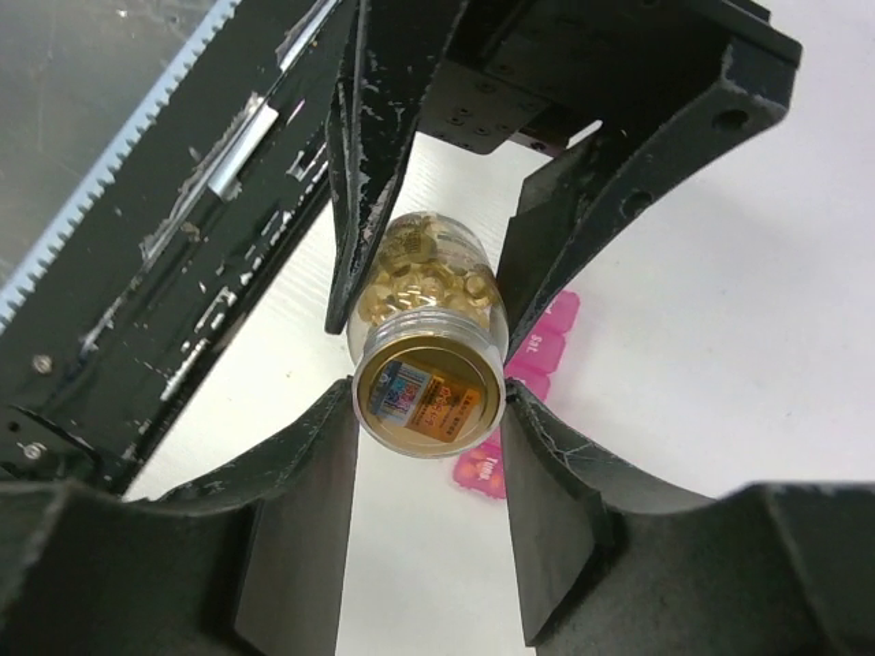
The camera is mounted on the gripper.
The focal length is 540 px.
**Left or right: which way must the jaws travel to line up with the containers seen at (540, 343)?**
Right.

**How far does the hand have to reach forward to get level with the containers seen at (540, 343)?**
5.1 inches.

